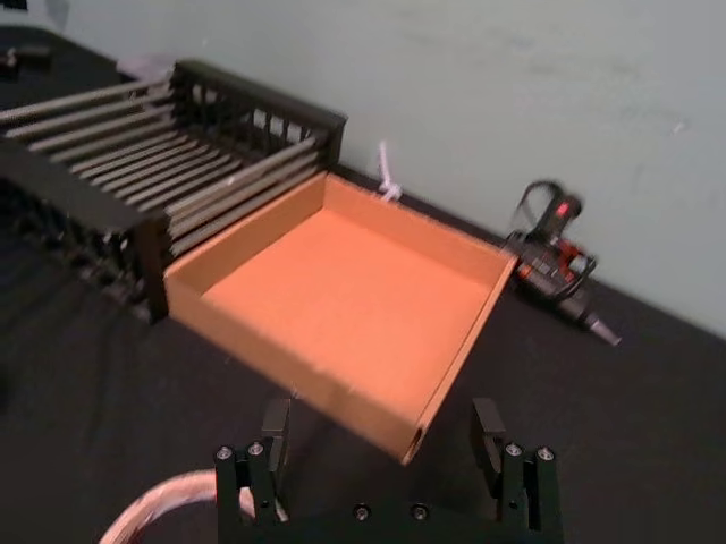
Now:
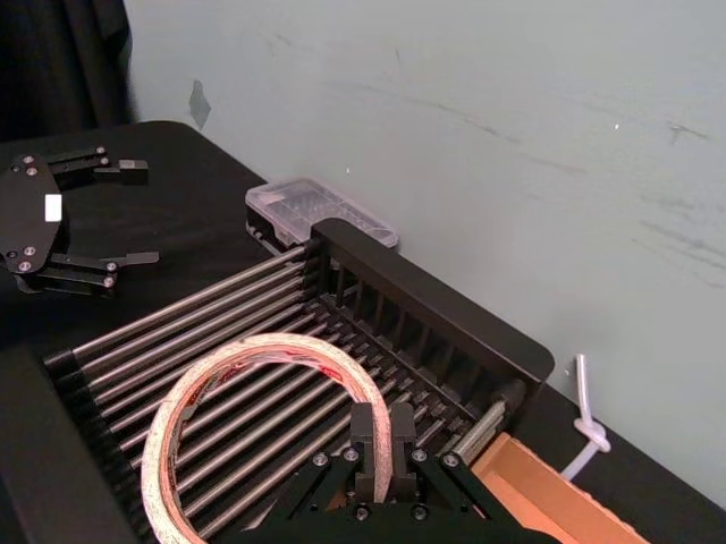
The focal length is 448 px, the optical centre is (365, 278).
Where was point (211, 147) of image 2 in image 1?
[75, 45]
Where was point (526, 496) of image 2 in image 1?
[343, 217]
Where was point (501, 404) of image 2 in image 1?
[311, 138]
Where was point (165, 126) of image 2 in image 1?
[20, 27]
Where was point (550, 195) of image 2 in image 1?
[343, 23]
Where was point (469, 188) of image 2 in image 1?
[293, 32]
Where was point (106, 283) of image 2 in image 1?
[8, 63]
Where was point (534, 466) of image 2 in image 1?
[342, 189]
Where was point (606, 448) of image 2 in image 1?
[398, 195]
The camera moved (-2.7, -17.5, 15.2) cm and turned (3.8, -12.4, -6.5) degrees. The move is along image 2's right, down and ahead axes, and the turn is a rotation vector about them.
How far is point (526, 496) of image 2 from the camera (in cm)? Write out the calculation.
Match in image 1: (343, 217)
Lens distortion: small
Corrected for the turn = (343, 217) rotated by (-3.8, 12.4, 6.5) degrees = (446, 250)
Parallax in y = 250 - 496 = -246 px
Pixels from centre = 250 - 278 = -28 px
Depth = (focal length × move down - pixels from centre × move ahead) / parallax = (448 × (-17.5) - (-28) × 15.2) / (-246) = (-7840 - (-425.6)) / (-246) = -7414.4 / (-246) = 30.1 cm
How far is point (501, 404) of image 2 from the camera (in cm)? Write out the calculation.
Match in image 1: (311, 138)
Lens distortion: small
Corrected for the turn = (311, 138) rotated by (-3.8, 12.4, 6.5) degrees = (423, 170)
Parallax in y = 170 - 404 = -234 px
Pixels from centre = 170 - 278 = -108 px
Depth = (focal length × move down - pixels from centre × move ahead) / parallax = (448 × (-17.5) - (-108) × 15.2) / (-234) = (-7840 - (-1641.6)) / (-234) = -6198.4 / (-234) = 26.5 cm
